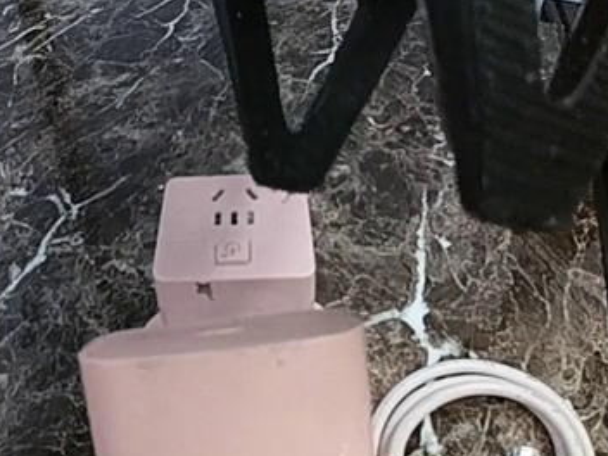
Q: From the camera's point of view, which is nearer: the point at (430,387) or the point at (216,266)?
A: the point at (216,266)
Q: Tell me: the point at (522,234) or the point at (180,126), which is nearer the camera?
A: the point at (522,234)
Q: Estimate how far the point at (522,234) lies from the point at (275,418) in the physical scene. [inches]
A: 12.0in
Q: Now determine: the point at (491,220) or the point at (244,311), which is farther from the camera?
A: the point at (244,311)
